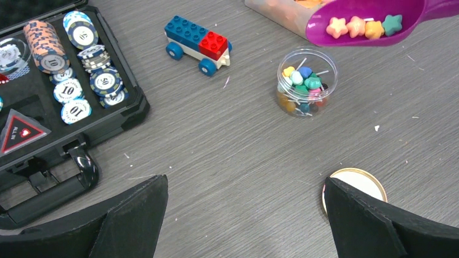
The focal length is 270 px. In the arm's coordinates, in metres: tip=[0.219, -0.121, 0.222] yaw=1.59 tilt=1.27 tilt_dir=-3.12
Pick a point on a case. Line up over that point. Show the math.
Case: at (24, 165)
Spot straight below the gripper: (247, 227)
Gap right in the picture ≈ -0.274 m
Gap up in the picture ≈ 0.065 m
Picture right, in the arm's axes = (cos(yaw), sin(yaw)) = (cos(1.59), sin(1.59)) = (-0.019, 1.000)
Picture up, in the arm's axes = (-sin(yaw), cos(yaw)) = (-1.000, -0.019)
Move = gap right × picture right + gap up × picture up = -0.274 × (-0.019, 1.000) + 0.065 × (-1.000, -0.019) = (-0.060, -0.275) m
New position = tip + move = (0.219, -0.121) + (-0.060, -0.275) = (0.159, -0.396) m
Distance to move = √((-0.060)² + (-0.275)²) = 0.281 m
Lined up before the move (within 0.02 m)? 0.281 ≥ 0.02, so no
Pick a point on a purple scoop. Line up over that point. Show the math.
Purple scoop: at (416, 15)
Spot straight below the gripper: (247, 227)
Gap right in the picture ≈ 0.173 m
Gap up in the picture ≈ 0.191 m
Picture right, in the arm's axes = (cos(yaw), sin(yaw)) = (cos(1.59), sin(1.59)) = (-0.019, 1.000)
Picture up, in the arm's axes = (-sin(yaw), cos(yaw)) = (-1.000, -0.019)
Move = gap right × picture right + gap up × picture up = 0.173 × (-0.019, 1.000) + 0.191 × (-1.000, -0.019) = (-0.194, 0.169) m
New position = tip + move = (0.219, -0.121) + (-0.194, 0.169) = (0.025, 0.048) m
Distance to move = √((-0.194)² + 0.169²) = 0.257 m
Lined up before the move (within 0.02 m)? 0.257 ≥ 0.02, so no
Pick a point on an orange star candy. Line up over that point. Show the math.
Orange star candy: at (336, 29)
Spot straight below the gripper: (247, 227)
Gap right in the picture ≈ 0.095 m
Gap up in the picture ≈ 0.187 m
Picture right, in the arm's axes = (cos(yaw), sin(yaw)) = (cos(1.59), sin(1.59)) = (-0.019, 1.000)
Picture up, in the arm's axes = (-sin(yaw), cos(yaw)) = (-1.000, -0.019)
Move = gap right × picture right + gap up × picture up = 0.095 × (-0.019, 1.000) + 0.187 × (-1.000, -0.019) = (-0.189, 0.091) m
New position = tip + move = (0.219, -0.121) + (-0.189, 0.091) = (0.030, -0.030) m
Distance to move = √((-0.189)² + 0.091²) = 0.210 m
Lined up before the move (within 0.02 m)? 0.210 ≥ 0.02, so no
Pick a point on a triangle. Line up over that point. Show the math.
Triangle: at (24, 130)
Spot straight below the gripper: (247, 227)
Gap right in the picture ≈ -0.285 m
Gap up in the picture ≈ 0.110 m
Picture right, in the arm's axes = (cos(yaw), sin(yaw)) = (cos(1.59), sin(1.59)) = (-0.019, 1.000)
Picture up, in the arm's axes = (-sin(yaw), cos(yaw)) = (-1.000, -0.019)
Move = gap right × picture right + gap up × picture up = -0.285 × (-0.019, 1.000) + 0.110 × (-1.000, -0.019) = (-0.105, -0.287) m
New position = tip + move = (0.219, -0.121) + (-0.105, -0.287) = (0.114, -0.408) m
Distance to move = √((-0.105)² + (-0.287)²) = 0.306 m
Lined up before the move (within 0.02 m)? 0.306 ≥ 0.02, so no
